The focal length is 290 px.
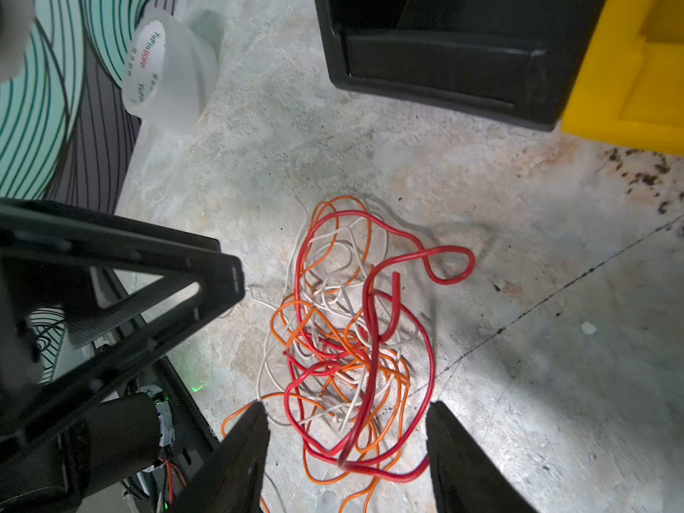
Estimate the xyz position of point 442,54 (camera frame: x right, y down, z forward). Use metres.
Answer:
(0.043, -0.081, 0.122)

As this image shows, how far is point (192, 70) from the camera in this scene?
0.901ft

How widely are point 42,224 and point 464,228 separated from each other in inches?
6.33

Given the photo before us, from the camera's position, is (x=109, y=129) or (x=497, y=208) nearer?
(x=497, y=208)

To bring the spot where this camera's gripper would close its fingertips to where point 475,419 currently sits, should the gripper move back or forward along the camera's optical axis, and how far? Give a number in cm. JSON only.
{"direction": "forward", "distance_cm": 4.8}

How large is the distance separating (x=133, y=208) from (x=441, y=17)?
0.389 metres

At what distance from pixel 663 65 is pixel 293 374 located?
220 mm

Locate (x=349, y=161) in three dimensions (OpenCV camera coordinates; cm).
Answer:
(0.5, -6.0, 19.5)

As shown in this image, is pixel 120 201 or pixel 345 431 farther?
pixel 120 201

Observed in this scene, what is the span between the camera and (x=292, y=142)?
0.226 meters

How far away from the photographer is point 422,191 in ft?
0.545

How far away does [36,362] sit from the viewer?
9.3cm

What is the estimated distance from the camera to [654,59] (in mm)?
83

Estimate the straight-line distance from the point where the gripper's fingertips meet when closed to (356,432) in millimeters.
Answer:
44

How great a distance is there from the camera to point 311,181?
0.212 metres

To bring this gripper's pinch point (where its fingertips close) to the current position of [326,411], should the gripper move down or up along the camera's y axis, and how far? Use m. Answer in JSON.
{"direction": "down", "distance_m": 0.046}

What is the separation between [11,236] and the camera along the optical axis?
0.230 ft

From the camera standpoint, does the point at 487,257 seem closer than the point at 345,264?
Yes

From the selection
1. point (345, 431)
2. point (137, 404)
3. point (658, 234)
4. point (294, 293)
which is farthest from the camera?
point (137, 404)

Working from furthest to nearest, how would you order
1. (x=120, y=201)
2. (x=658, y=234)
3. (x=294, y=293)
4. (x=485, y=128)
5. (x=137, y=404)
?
(x=120, y=201), (x=137, y=404), (x=294, y=293), (x=485, y=128), (x=658, y=234)

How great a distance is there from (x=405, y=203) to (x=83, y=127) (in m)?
0.456

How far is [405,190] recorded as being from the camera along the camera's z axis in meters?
0.171

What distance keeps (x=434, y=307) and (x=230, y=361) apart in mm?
179

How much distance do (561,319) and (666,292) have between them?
1.41 inches

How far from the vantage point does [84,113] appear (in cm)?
38.0

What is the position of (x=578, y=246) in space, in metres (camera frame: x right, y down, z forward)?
(0.104, -0.004, 0.126)

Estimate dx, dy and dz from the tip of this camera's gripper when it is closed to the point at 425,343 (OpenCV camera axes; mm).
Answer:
(46, -5, 62)
